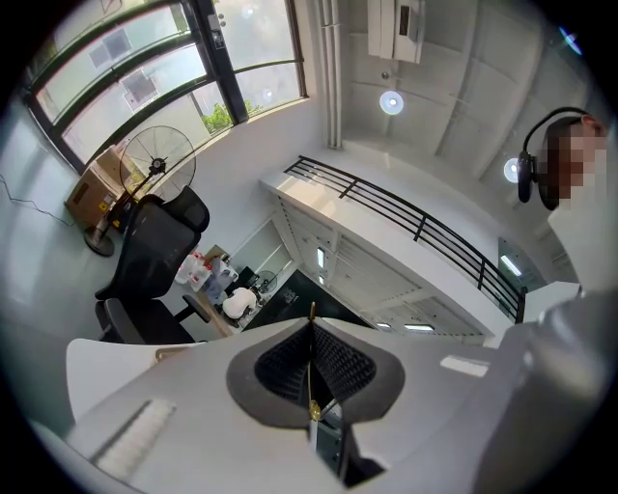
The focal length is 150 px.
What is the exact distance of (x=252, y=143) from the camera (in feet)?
7.496

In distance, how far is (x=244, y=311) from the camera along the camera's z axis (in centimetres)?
264.3

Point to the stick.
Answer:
[310,390]

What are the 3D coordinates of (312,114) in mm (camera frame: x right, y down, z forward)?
(91, -3171, 2772)

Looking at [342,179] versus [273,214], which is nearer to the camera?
[342,179]

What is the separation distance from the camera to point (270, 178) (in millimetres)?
2861

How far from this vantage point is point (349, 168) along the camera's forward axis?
3.127 m

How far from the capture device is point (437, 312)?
7.160ft

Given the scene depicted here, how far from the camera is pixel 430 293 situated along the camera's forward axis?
1899 mm

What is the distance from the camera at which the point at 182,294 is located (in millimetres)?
1721

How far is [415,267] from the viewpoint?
1.738m

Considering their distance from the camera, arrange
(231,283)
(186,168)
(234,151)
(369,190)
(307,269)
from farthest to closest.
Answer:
1. (307,269)
2. (231,283)
3. (369,190)
4. (234,151)
5. (186,168)

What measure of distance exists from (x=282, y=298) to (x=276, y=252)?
15.433ft

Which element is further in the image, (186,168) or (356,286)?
(356,286)

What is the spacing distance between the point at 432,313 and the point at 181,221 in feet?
13.089

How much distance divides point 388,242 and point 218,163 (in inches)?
118.62

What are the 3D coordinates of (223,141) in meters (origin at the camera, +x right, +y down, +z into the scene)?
(-1.396, -1.735, 1.883)

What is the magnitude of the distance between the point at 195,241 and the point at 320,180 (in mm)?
2718
